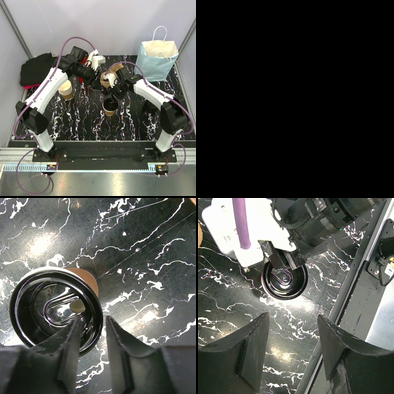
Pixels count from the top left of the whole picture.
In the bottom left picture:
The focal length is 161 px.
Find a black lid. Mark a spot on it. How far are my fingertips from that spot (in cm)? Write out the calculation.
Where the fingertips would meet: pixel (92, 318), depth ≈ 14.9 cm
Black lid: pixel (28, 316), depth ≈ 16.2 cm
Ahead = object depth − fingertip depth = 16.2 − 14.9 = 1.3 cm
Right of the fingertips ≈ -6.6 cm
Down from the fingertips ≈ 0.0 cm
Distance = √(ahead² + right² + down²) = √(1.3² + (-6.6)² + 0.0²) = 6.7 cm
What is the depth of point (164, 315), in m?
0.23
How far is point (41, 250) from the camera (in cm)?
23.2
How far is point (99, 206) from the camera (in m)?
0.20
